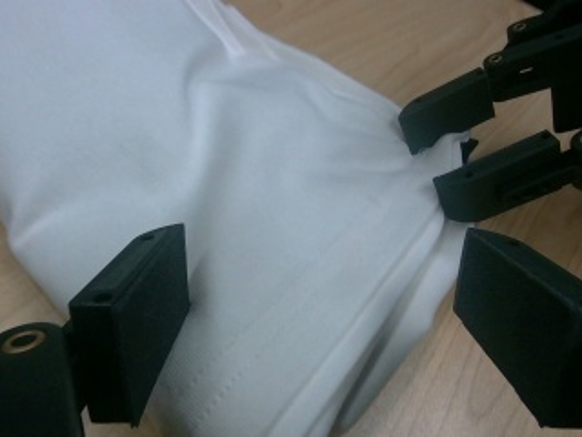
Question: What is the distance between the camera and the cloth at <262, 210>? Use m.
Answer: ~0.123 metres

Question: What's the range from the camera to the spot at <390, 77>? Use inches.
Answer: ~9.8 inches

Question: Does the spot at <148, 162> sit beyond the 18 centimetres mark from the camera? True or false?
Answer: False

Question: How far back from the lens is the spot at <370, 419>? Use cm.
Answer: ~10.7 centimetres

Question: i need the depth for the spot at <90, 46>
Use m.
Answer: ~0.159 metres

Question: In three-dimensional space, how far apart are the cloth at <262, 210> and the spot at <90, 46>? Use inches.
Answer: ~4.2 inches

